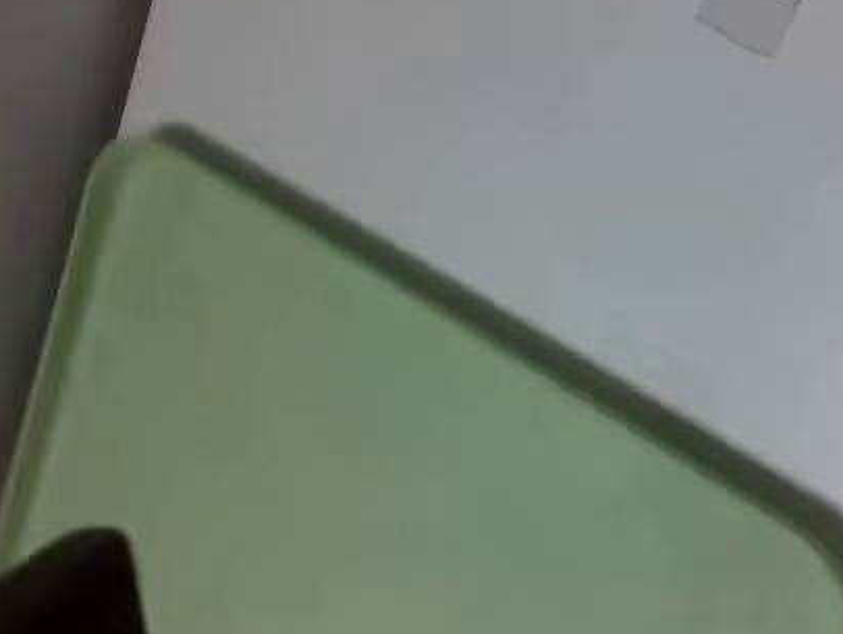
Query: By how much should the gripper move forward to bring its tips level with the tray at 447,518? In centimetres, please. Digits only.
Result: 26.7
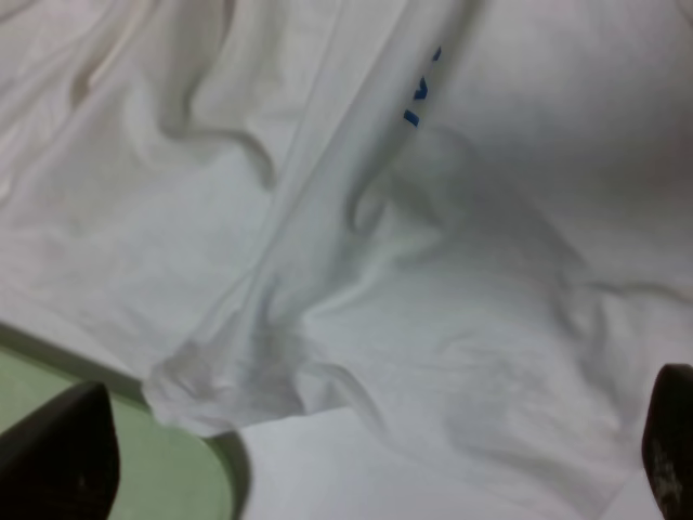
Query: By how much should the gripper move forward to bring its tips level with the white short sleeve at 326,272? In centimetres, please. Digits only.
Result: 14.7
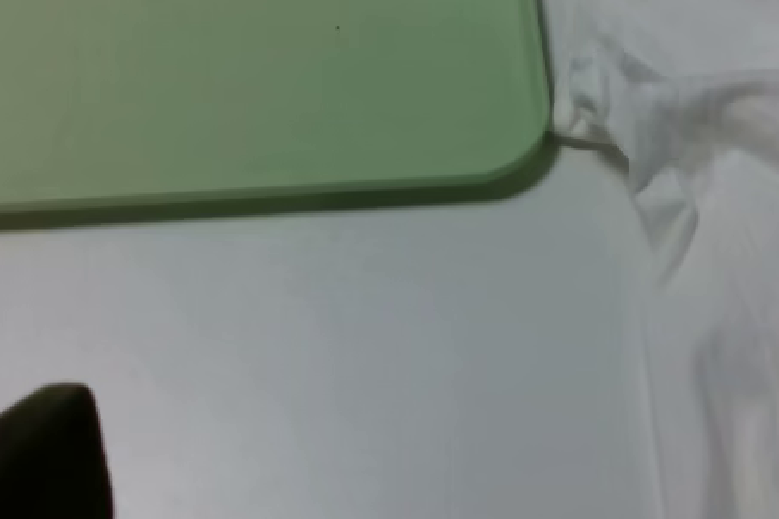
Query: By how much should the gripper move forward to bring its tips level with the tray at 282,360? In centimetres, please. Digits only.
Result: 23.4
